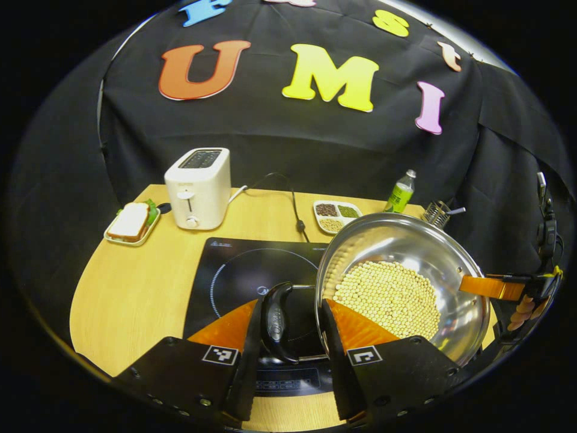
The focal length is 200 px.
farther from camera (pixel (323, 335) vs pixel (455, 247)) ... Pixel (455, 247)
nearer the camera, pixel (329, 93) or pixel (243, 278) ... Pixel (243, 278)
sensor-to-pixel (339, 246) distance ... 189 millimeters
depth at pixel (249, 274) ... 289 millimeters
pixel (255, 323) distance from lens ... 100 millimeters
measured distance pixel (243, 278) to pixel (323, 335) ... 206 millimeters
